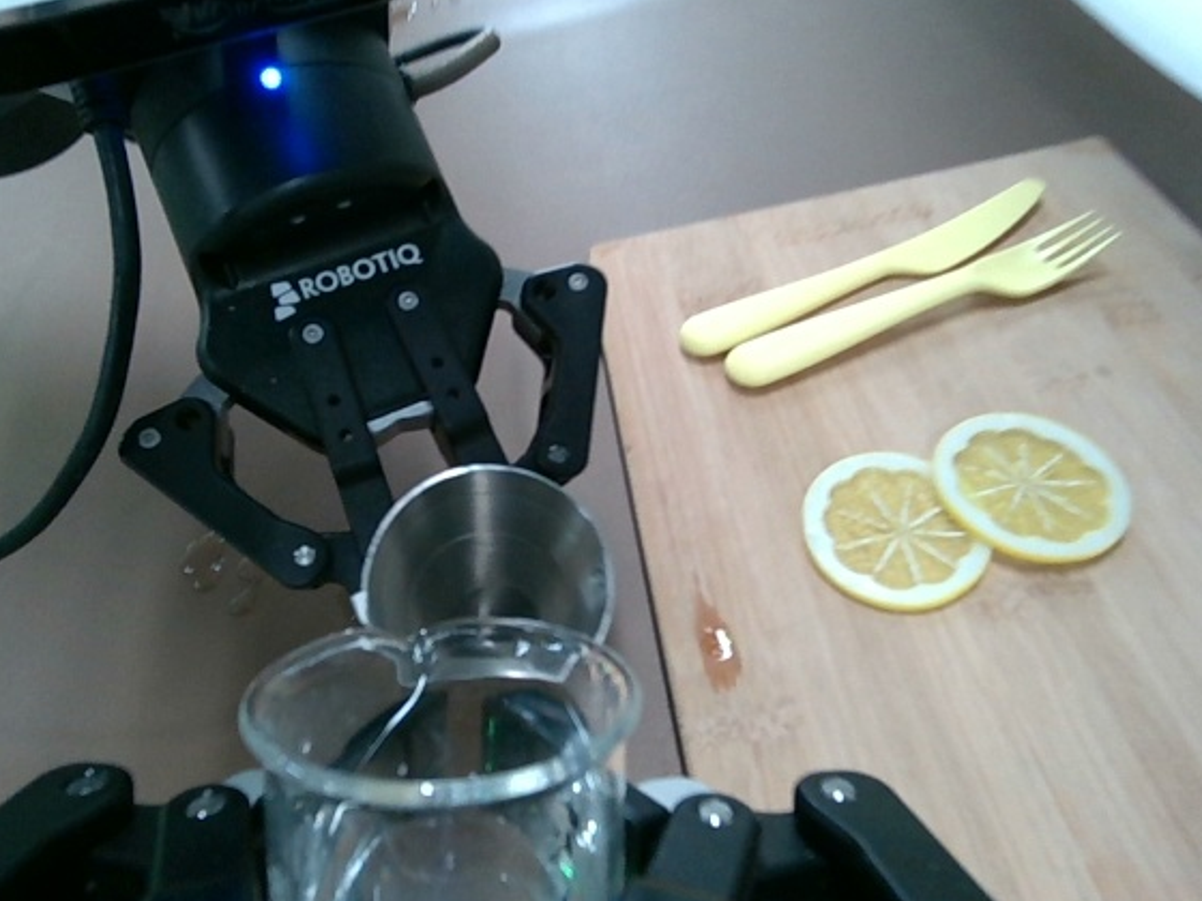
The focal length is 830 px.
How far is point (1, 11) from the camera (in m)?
0.133
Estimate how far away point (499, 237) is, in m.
0.450
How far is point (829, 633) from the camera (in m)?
0.256
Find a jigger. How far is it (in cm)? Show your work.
Pixel: (481, 554)
Opposite edges: (369, 546), (605, 554)
Apparent span = sqrt((605 - 369)**2 + (554 - 546)**2) = 236 px
Actual span ~ 5.1 cm
Depth = focal length * actual span / apparent span = 830 * 5.1 / 236 = 17.9 cm
